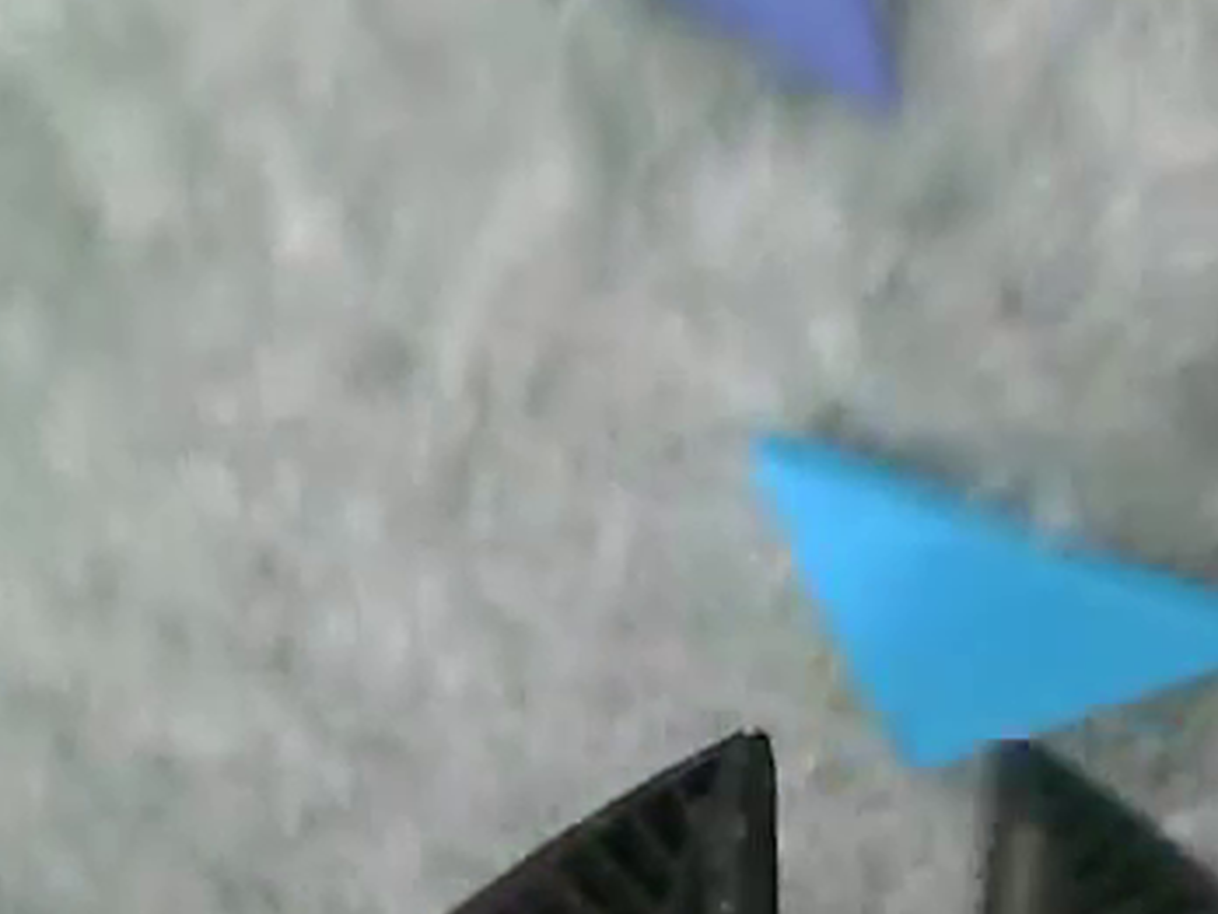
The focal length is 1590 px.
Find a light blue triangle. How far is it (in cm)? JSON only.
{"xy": [981, 632], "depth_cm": 13.9}
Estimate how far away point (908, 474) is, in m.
0.14
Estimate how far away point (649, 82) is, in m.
0.13
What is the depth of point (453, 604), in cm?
14.6
